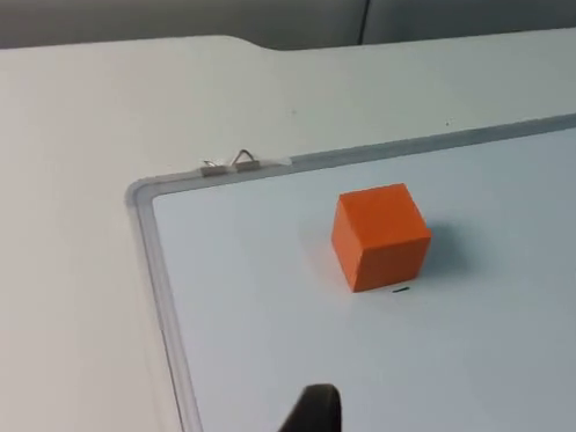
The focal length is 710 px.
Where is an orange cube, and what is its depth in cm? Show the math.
Pixel: (379, 231)
Endpoints: (370, 188), (392, 283)
Size in the image = √((392 − 370)² + (283 − 188)²) = 98 px
Real size ≈ 6.8 cm
Distance from the camera = focal length × real size ÷ size in the image = 710 × 6.8 ÷ 98 = 49.3 cm
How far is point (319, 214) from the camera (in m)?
0.534
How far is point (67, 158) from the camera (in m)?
0.540
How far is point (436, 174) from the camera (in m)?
0.581
